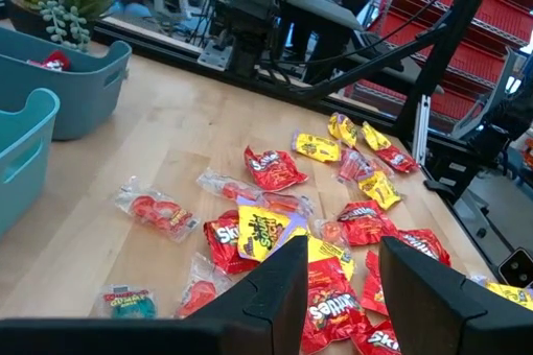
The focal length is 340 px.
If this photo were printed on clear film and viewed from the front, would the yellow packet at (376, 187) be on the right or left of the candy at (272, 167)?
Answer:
right
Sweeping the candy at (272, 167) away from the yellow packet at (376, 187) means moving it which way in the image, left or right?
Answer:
left
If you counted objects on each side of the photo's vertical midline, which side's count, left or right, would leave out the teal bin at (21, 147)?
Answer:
right
